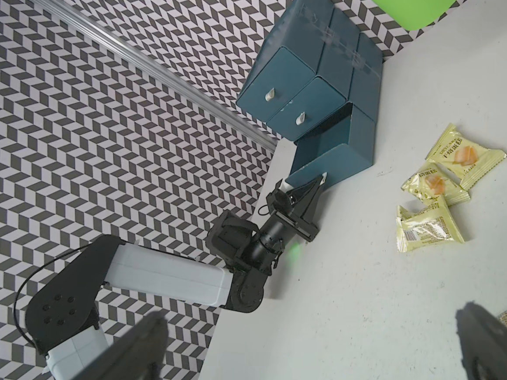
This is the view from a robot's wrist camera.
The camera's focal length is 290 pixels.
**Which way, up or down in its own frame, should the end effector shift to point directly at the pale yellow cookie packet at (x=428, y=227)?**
down

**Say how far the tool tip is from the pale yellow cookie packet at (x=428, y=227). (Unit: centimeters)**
27.8 centimeters

